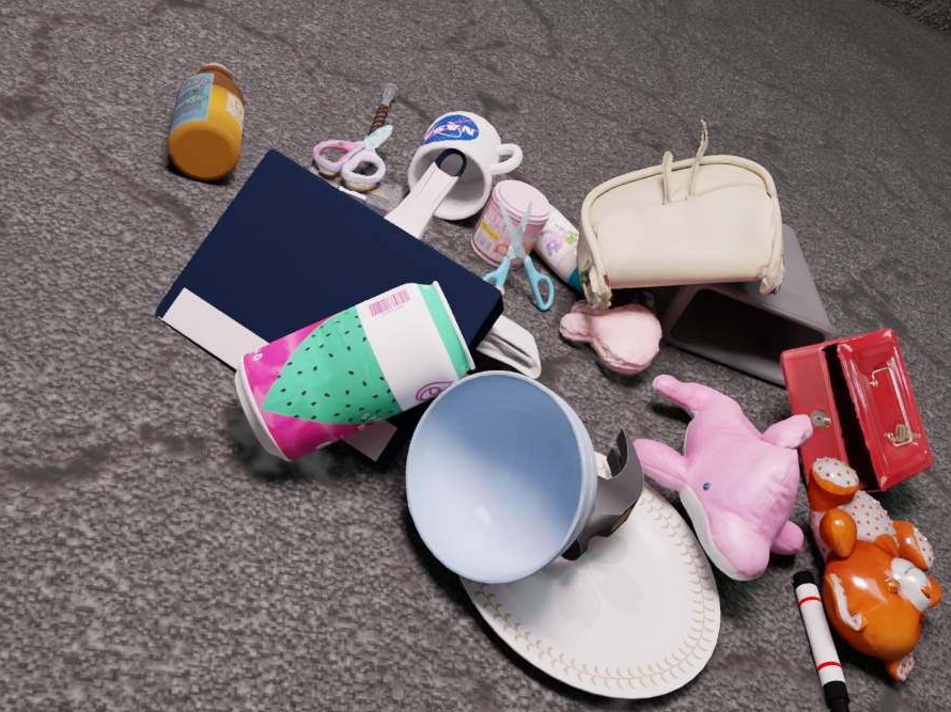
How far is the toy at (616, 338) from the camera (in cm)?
102.6
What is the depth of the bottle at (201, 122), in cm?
99.6
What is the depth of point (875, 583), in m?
0.832
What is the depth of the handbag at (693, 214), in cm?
101.4
